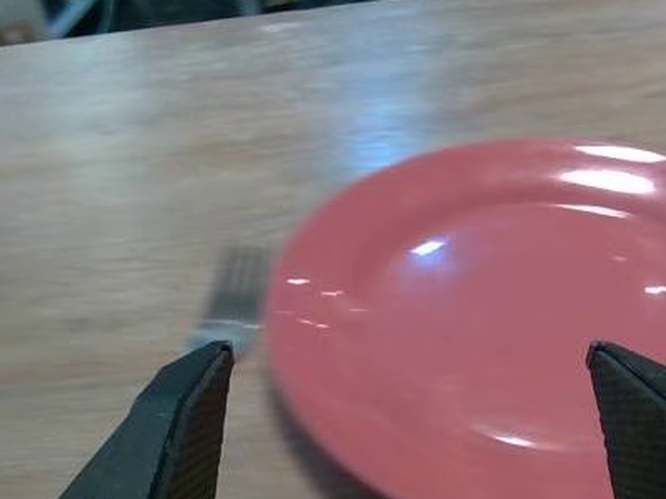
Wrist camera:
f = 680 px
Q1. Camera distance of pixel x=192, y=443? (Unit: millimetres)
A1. It's roughly 84 mm from the lens.

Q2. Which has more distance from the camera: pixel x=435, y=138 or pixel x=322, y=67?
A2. I'd go with pixel x=322, y=67.

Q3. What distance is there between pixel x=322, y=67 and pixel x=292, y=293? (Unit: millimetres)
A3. I'd say 265 mm.

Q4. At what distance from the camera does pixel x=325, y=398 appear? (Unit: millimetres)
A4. It's 201 mm away.

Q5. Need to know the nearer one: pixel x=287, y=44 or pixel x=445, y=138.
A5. Pixel x=445, y=138, I think.

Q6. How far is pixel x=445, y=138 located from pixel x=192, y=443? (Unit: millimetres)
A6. Estimated: 302 mm.

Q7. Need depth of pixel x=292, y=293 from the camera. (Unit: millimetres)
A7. I'd estimate 237 mm.

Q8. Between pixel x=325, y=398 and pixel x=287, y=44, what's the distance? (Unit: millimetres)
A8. Just about 367 mm.

